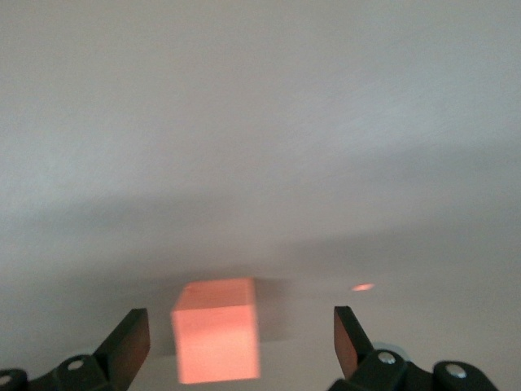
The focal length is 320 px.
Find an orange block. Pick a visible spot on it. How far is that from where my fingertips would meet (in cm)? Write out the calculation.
Where the fingertips would meet: pixel (241, 311), depth ≈ 16.4 cm
Orange block: pixel (214, 313), depth ≈ 24.4 cm
Ahead = object depth - fingertip depth = 24.4 - 16.4 = 8.0 cm
Right of the fingertips ≈ -2.6 cm
Down from the fingertips ≈ 3.0 cm
Total distance = sqrt(ahead^2 + right^2 + down^2) = sqrt(8.0^2 + (-2.6)^2 + 3.0^2) = 8.9 cm
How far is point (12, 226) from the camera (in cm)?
28.7
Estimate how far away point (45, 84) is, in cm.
27.4
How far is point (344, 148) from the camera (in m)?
0.290
